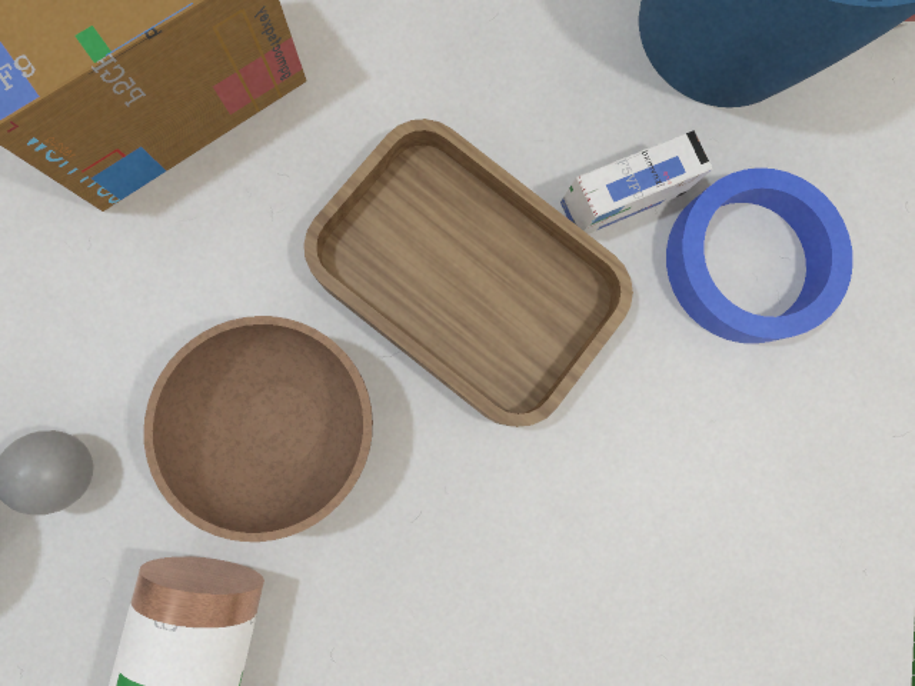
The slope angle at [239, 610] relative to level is 58 degrees.
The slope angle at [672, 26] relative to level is 80 degrees.
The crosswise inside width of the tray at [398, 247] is 10 centimeters.
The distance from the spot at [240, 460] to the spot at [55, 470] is 9 centimeters.
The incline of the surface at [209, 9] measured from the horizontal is 90 degrees.
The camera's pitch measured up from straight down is 8 degrees.
